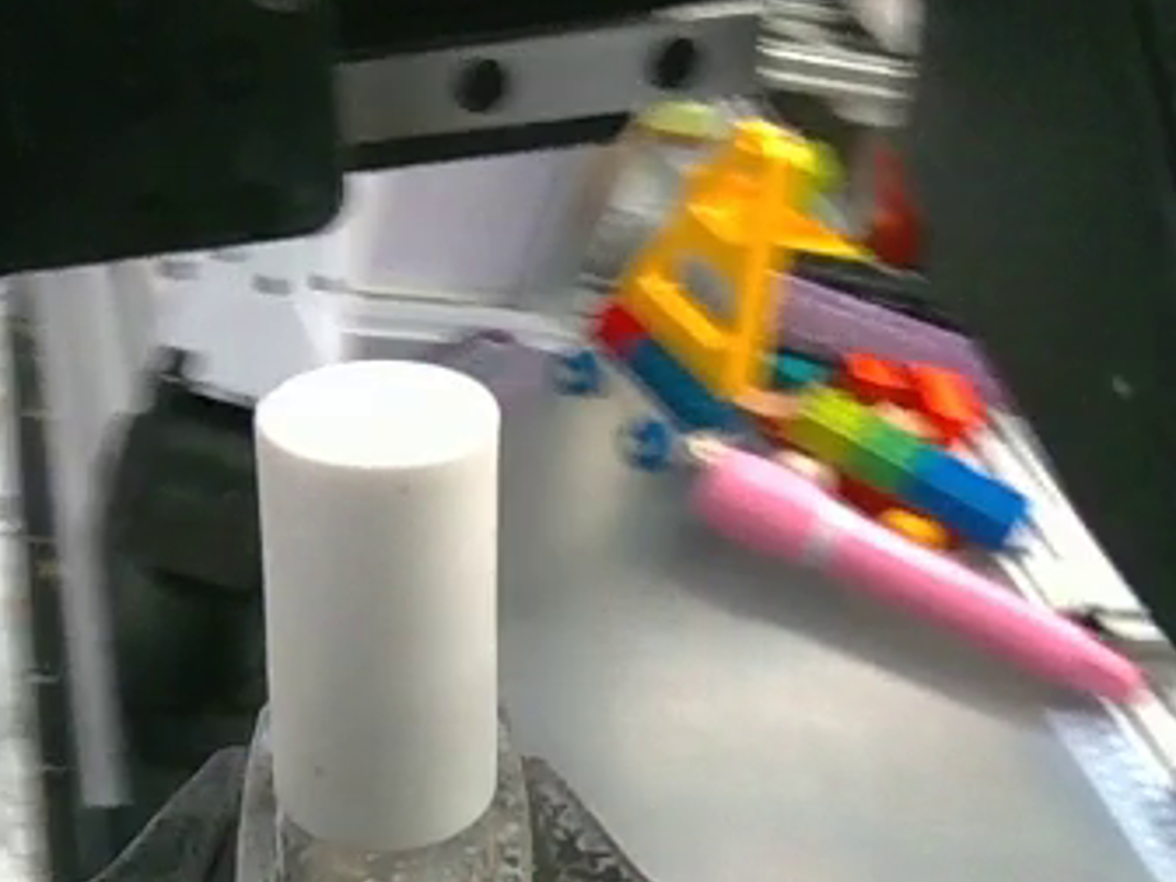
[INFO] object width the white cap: 1.5 cm
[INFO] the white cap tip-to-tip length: 3.3 cm
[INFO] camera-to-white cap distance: 9.2 cm
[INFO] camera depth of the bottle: 10.3 cm
